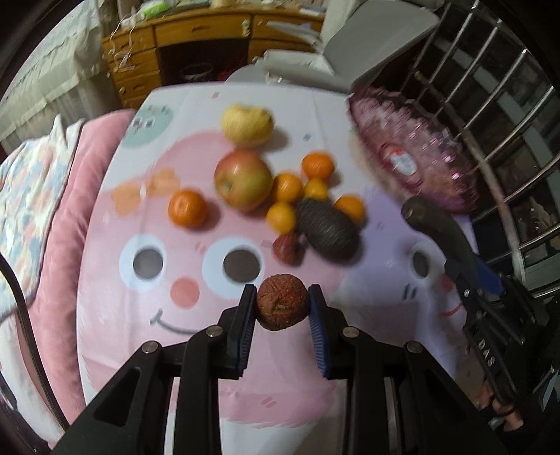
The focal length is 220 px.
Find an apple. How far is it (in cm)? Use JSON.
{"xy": [244, 179], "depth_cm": 21.0}
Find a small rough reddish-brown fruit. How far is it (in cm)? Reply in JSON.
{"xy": [282, 305], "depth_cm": 10.3}
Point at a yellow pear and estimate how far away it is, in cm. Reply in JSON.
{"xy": [245, 125], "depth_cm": 24.6}
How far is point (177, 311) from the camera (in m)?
0.206
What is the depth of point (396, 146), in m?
0.347
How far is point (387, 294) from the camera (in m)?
0.243
